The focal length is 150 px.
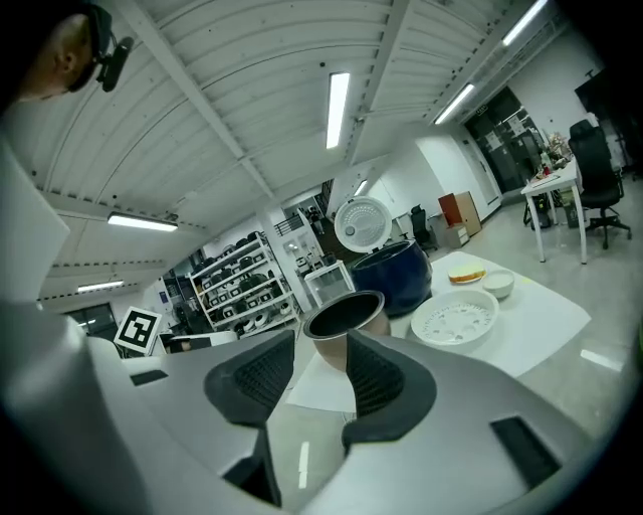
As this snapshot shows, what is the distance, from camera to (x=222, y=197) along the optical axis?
2556 mm

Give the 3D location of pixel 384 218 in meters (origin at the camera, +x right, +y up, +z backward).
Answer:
(0.299, 0.167, -0.661)

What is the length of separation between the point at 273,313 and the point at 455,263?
10.600 ft

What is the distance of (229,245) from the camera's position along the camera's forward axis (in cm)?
305.0

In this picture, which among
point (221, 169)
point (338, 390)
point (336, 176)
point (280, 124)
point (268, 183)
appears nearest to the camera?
point (338, 390)

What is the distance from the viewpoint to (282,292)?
2832 mm

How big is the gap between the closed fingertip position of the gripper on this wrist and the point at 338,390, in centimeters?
32.0

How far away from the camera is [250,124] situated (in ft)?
4.70

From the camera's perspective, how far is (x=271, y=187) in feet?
10.36

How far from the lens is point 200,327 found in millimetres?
3027

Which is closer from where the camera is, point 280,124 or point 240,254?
point 280,124

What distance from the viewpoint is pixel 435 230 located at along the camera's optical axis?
271.2 cm

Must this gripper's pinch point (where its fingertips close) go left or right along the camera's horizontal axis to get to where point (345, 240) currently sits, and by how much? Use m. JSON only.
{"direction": "right", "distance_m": 0.127}

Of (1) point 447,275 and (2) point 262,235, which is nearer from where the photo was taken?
(1) point 447,275

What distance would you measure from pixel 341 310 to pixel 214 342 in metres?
0.38

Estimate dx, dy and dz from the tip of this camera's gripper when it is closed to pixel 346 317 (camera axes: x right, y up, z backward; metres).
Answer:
(0.094, -0.153, -0.368)

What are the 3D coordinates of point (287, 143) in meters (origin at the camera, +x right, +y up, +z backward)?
(-0.507, 1.777, -2.075)

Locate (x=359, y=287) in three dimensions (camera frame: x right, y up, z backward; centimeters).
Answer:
(13.5, -11.1, -50.4)

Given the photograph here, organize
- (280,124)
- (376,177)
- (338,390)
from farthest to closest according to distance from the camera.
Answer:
(376,177) > (280,124) > (338,390)

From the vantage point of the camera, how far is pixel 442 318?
32.6 centimetres

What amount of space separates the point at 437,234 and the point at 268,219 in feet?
12.12

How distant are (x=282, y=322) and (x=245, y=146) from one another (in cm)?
306.6

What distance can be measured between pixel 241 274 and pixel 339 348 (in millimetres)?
3269

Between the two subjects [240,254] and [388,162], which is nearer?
[240,254]

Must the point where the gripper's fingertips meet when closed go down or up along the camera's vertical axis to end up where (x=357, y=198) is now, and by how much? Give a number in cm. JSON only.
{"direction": "up", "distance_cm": 31.8}

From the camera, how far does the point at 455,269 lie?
0.47m

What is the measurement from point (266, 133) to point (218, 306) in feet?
11.32
